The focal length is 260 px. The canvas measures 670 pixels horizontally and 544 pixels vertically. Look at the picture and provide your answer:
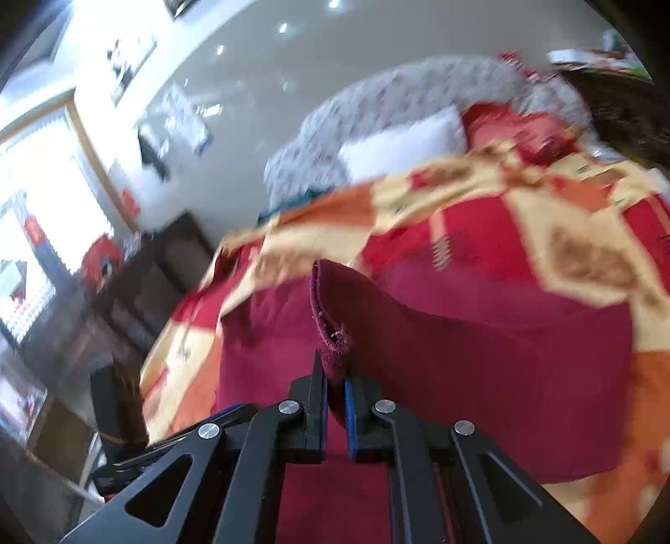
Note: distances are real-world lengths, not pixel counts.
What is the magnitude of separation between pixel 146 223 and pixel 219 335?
2242 mm

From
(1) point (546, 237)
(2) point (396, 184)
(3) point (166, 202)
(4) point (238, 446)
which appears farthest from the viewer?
(3) point (166, 202)

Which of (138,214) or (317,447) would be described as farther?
(138,214)

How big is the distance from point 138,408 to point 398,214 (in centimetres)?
47.9

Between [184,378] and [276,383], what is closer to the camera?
[276,383]

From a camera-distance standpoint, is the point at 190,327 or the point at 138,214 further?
the point at 138,214

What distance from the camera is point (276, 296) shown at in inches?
14.32

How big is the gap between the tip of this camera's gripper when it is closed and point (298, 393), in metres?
0.045

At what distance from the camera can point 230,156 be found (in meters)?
1.277

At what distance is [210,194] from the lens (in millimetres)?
1509

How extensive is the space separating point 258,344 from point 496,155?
0.731m

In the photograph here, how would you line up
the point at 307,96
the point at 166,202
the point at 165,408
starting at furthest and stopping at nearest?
the point at 166,202, the point at 307,96, the point at 165,408

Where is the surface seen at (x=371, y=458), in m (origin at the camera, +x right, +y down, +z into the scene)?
(0.012, 0.049, 0.062)

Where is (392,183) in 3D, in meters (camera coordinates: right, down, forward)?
(0.123, -0.211, 0.474)

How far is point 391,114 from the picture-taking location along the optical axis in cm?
69.0

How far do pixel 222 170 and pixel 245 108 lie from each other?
0.432 m

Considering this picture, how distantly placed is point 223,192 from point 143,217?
114.8 cm

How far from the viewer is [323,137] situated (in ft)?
2.712

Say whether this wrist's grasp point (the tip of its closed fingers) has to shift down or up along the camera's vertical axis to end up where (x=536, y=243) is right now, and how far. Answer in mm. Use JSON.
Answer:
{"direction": "up", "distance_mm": 96}

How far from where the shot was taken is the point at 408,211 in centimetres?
43.1

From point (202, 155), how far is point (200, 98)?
0.377 metres

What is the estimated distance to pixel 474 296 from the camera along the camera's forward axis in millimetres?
212

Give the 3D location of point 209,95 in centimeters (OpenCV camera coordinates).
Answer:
(-68.5, -109.5, 102.1)

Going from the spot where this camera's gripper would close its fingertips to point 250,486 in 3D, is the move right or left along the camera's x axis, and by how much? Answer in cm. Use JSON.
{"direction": "left", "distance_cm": 1.9}

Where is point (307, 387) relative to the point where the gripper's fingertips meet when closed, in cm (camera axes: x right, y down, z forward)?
(-0.9, -0.1, -4.0)

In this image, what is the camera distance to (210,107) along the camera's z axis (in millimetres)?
1078

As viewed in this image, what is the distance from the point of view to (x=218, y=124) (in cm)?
114.9
